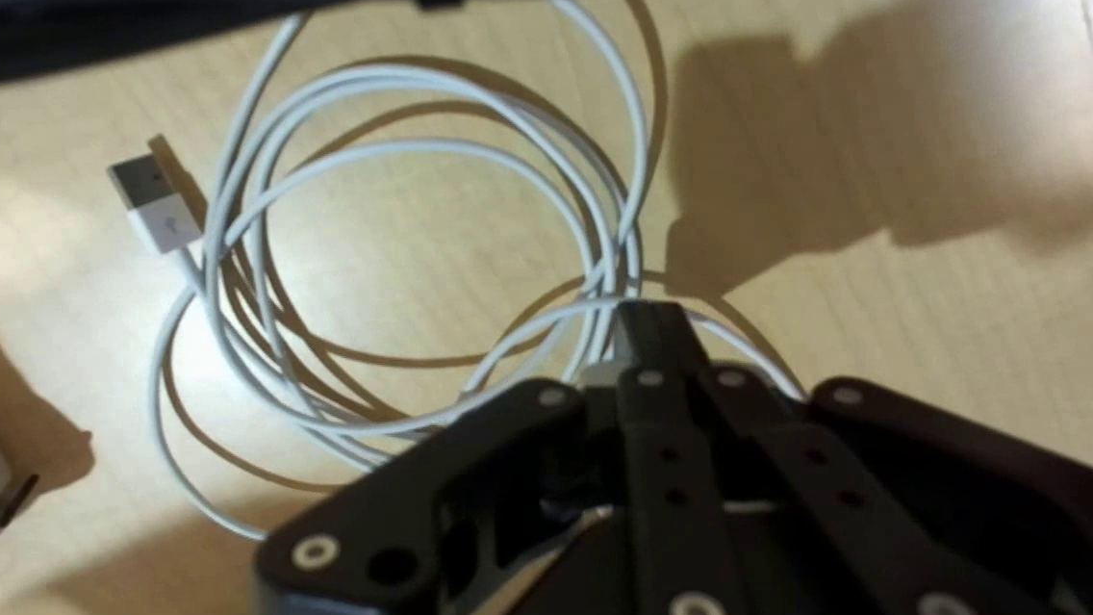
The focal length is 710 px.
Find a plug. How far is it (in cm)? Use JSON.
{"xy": [156, 205], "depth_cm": 18.6}
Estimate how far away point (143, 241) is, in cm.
18.6
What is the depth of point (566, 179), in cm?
18.7
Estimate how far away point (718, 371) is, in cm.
13.5
